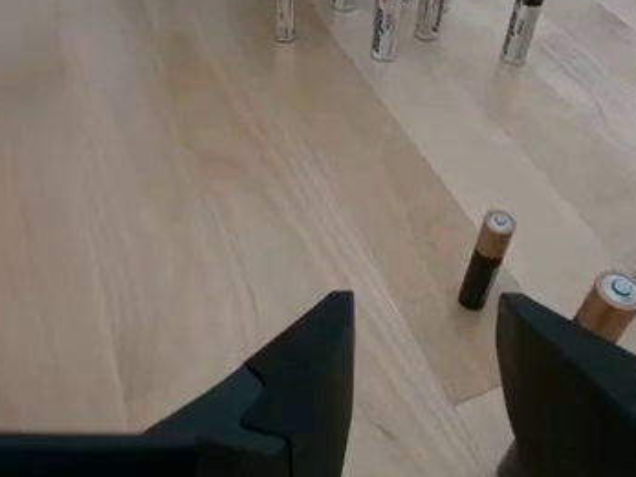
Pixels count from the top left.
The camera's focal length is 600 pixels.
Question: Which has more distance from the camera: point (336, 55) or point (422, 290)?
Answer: Given point (422, 290) and point (336, 55), the farther one from the lens is point (336, 55).

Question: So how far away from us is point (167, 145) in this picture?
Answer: The photo places point (167, 145) at a depth of 259 millimetres.

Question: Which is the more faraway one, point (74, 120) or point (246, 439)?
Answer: Between point (74, 120) and point (246, 439), the greater distance from the camera belongs to point (74, 120).

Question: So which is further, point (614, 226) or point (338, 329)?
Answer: When point (614, 226) and point (338, 329) are compared by camera distance, the farther is point (614, 226).

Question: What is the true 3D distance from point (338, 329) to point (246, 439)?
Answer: From point (338, 329) to point (246, 439) it is 32 millimetres.

